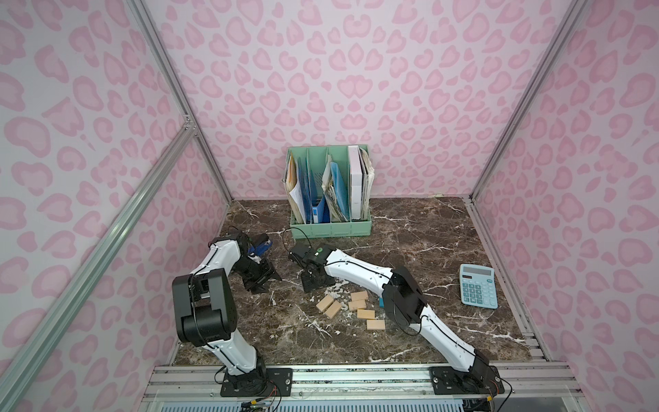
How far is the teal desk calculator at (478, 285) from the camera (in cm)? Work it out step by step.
Edge pixels: (460, 285), (496, 285)
Actual size ≈ 12.8 cm
Size in pixels = 496 - 460 = 36 px
Focal length ≈ 260 px
Distance = focal length * actual size / size in pixels = 260 * 12.8 / 36 = 92.4 cm
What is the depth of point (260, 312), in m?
0.888
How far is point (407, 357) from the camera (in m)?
0.793
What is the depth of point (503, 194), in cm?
107.9
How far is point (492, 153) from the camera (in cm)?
108.1
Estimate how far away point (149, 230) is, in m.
0.774
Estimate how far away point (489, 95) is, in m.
0.909
